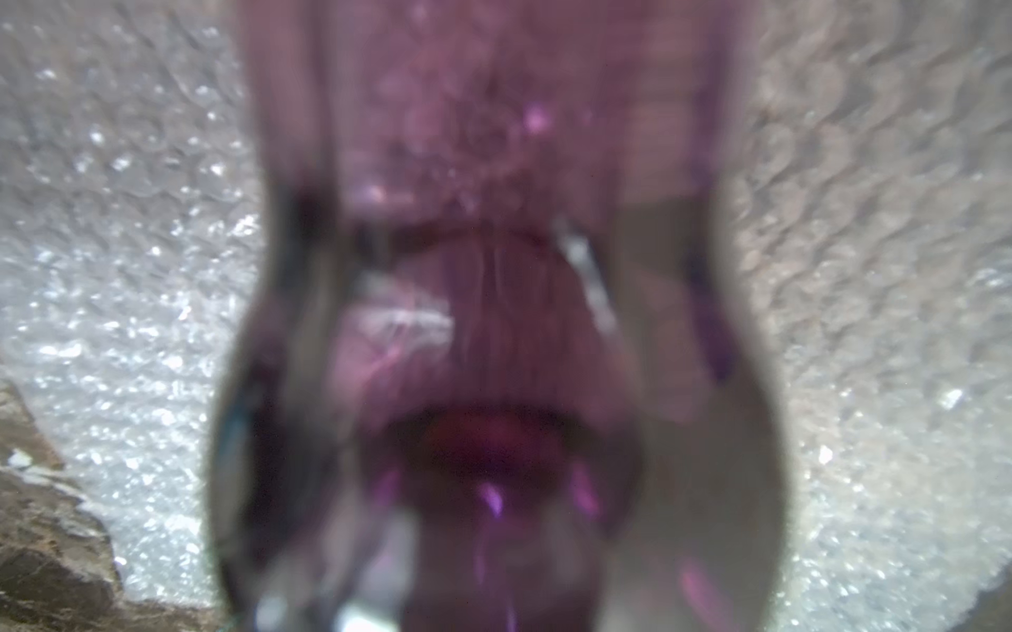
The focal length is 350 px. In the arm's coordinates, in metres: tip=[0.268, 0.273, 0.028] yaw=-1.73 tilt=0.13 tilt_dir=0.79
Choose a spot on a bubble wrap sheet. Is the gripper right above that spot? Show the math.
Bubble wrap sheet: pixel (873, 187)
Going straight down, the gripper lands at: (511, 467)
Gap right in the picture ≈ 0.073 m
Gap up in the picture ≈ 0.079 m
Picture right, in the arm's axes = (cos(yaw), sin(yaw)) = (cos(-1.73), sin(-1.73)) = (-0.159, -0.987)
Picture up, in the arm's axes = (-sin(yaw), cos(yaw)) = (0.987, -0.159)
Move = gap right × picture right + gap up × picture up = 0.073 × (-0.159, -0.987) + 0.079 × (0.987, -0.159) = (0.066, -0.085) m
Goal = tip + move = (0.268, 0.273) + (0.066, -0.085) = (0.334, 0.188) m
Distance to move = √(0.066² + (-0.085)²) = 0.108 m
Lined up (within 0.02 m)? 0.108 ≥ 0.02, so no
